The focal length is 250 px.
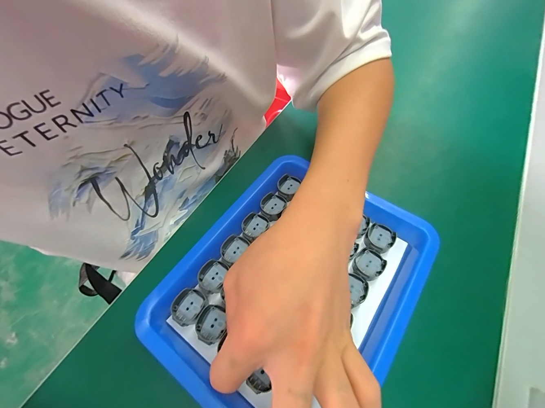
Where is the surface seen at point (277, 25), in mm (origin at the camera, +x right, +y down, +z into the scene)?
(5, -161, 223)

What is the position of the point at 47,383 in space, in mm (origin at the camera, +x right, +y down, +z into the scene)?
(-178, 143, 196)

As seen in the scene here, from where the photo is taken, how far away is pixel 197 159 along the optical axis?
278 mm

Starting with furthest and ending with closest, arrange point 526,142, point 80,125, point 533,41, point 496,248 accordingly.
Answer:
point 533,41 > point 526,142 > point 496,248 > point 80,125

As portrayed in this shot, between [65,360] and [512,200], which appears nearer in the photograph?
[65,360]

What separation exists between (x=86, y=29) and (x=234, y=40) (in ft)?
0.392

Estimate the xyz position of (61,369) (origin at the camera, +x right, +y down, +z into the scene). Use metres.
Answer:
(-0.171, 0.135, 0.202)

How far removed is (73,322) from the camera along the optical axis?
0.916 meters

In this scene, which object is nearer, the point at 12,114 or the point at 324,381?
the point at 324,381

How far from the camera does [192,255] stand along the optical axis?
22.5cm

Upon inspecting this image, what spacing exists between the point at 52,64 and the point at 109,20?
43mm

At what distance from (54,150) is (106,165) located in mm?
38

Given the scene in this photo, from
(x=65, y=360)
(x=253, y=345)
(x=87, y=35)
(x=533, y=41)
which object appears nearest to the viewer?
(x=253, y=345)

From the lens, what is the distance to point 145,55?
169mm

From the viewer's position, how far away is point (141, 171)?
23.8 cm

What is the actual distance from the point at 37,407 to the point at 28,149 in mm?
193

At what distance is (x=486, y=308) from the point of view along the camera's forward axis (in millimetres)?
217

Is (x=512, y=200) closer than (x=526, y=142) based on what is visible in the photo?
Yes

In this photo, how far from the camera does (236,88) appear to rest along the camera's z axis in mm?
237

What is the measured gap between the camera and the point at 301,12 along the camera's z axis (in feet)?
0.695

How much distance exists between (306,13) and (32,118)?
0.218m

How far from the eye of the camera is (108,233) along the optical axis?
215mm

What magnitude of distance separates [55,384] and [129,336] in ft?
0.188
